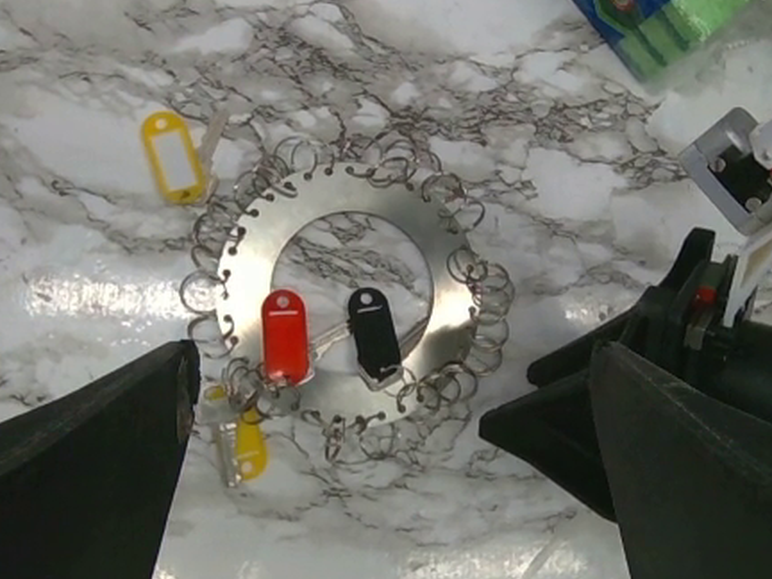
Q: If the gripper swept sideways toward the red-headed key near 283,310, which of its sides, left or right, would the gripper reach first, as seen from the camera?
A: right
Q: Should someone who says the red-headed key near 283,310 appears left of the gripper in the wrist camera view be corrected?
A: no
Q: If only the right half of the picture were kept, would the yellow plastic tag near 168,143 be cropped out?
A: yes
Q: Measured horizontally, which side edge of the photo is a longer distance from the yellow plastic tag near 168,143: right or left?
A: right
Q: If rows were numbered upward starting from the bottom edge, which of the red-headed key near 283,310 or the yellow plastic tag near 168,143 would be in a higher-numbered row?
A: the yellow plastic tag
